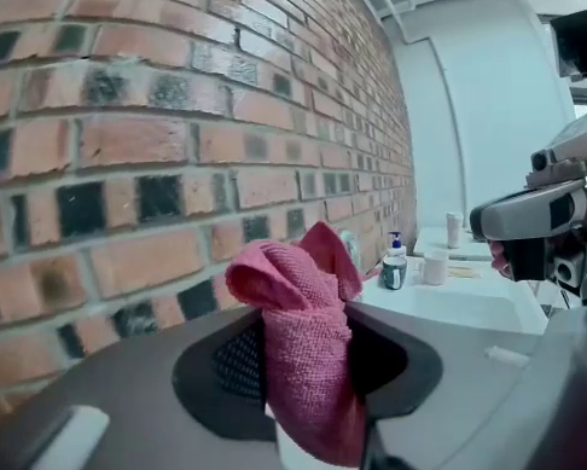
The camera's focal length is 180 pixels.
<question>How far away does pixel x=377, y=63 sit from the point where this was shot? Answer in a sentence.</question>
<answer>Relative to the camera, pixel x=377, y=63 sits at a depth of 63.2 centimetres.</answer>
<question>I want to know how far pixel x=302, y=102 is from the camera. Tell me briefly.</question>
<answer>Pixel x=302, y=102 has a depth from the camera of 29.3 centimetres.</answer>
<question>Looking at this photo, would you say pixel x=422, y=192 is nearer to the camera than pixel x=141, y=167? Write 1 for yes and 0 for no.</question>
<answer>0</answer>
<question>What is the distance between the camera and pixel x=261, y=190? Tell me briefly.</question>
<answer>Pixel x=261, y=190 is at a depth of 25.3 centimetres.</answer>
